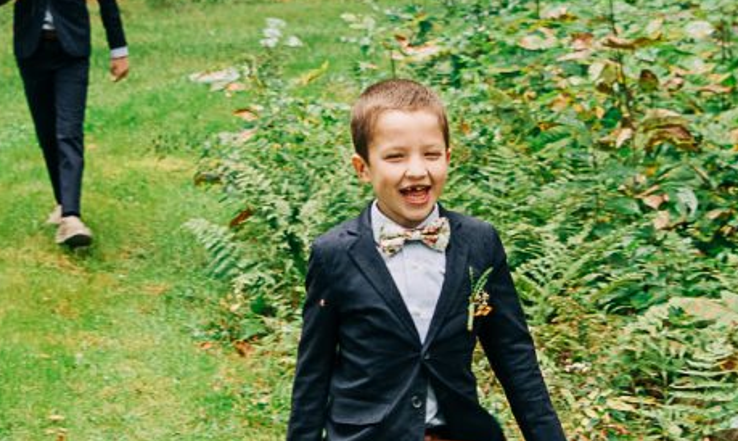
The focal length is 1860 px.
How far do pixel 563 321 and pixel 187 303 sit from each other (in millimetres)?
3066

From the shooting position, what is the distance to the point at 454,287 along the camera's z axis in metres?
5.34

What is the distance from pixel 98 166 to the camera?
14.1 meters

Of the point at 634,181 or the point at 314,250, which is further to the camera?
the point at 634,181

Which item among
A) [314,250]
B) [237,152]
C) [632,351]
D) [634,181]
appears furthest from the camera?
[237,152]

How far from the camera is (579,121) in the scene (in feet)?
34.7

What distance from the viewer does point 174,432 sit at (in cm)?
884

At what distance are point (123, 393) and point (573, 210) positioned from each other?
8.31ft

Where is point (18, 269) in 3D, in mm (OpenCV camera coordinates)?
(-2111, 299, 11297)

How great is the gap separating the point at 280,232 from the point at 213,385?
1299mm

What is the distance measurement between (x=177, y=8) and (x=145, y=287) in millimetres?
14649

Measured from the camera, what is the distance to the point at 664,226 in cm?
944

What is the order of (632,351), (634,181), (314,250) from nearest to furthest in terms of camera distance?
1. (314,250)
2. (632,351)
3. (634,181)

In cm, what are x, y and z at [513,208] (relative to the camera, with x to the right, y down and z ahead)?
(76, -6, 974)

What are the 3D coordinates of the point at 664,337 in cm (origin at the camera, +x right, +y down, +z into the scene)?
(127, 50, 790)

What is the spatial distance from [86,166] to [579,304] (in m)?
6.35

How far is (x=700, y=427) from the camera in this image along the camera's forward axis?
7.27 meters

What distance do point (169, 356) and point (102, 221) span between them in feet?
8.81

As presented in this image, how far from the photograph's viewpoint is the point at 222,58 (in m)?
19.9

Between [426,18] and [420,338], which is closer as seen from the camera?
[420,338]

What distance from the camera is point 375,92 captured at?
5329mm

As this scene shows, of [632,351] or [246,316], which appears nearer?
[632,351]

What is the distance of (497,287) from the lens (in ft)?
17.9
